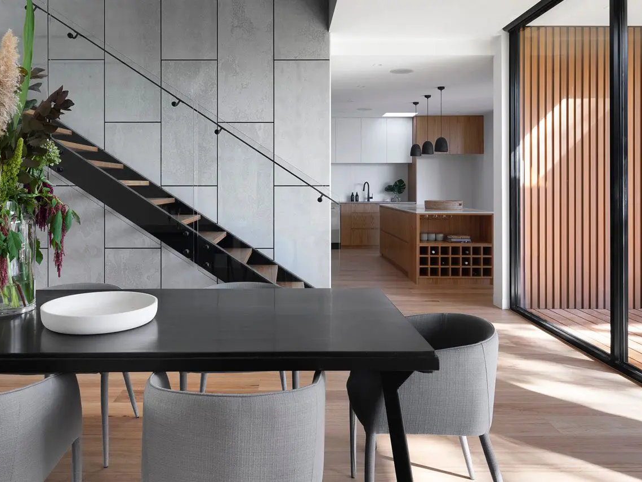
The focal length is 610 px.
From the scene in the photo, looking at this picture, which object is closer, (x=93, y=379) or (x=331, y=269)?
(x=93, y=379)

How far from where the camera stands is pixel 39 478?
154 cm

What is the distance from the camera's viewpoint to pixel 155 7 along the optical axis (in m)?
5.73

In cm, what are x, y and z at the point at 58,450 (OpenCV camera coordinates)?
(-71, 56, 163)

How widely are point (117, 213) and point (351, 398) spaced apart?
11.2 ft

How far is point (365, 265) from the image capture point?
9.39 meters

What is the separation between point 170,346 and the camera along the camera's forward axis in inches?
62.6

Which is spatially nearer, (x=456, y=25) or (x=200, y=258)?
(x=200, y=258)

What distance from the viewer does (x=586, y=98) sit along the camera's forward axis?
18.6 feet

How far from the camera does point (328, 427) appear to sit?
9.91 ft

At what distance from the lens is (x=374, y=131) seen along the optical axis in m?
12.0

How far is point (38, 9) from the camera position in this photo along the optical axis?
545 centimetres

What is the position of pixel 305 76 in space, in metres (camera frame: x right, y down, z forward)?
(-0.15, -1.56, 5.79)

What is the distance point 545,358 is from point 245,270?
2324 millimetres

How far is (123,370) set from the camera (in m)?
1.55

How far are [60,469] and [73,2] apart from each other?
185 inches

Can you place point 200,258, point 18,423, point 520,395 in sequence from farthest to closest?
point 200,258
point 520,395
point 18,423

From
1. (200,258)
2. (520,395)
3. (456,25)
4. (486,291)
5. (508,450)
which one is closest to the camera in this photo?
(508,450)

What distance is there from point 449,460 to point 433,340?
64 cm

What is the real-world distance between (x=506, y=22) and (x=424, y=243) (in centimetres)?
291

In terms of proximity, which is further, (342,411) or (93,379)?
(93,379)

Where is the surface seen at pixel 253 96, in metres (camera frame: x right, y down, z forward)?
(-0.64, -1.37, 5.78)

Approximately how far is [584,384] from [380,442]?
1.55 m
